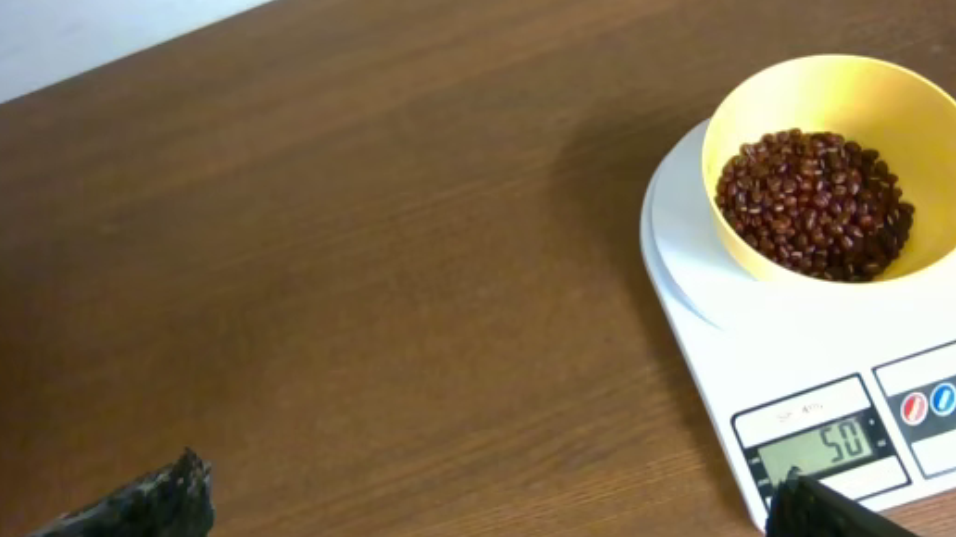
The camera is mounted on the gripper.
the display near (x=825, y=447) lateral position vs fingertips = Right: 6 inches
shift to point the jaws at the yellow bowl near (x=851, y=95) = Right: 7 inches / up: 1 inch
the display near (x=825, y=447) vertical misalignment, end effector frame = Down: 5 inches
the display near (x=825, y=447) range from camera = 11 inches
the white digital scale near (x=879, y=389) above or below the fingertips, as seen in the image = Above
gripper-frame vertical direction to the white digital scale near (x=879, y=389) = Down
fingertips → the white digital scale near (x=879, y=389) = 11 inches
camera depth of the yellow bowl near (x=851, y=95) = 12 inches
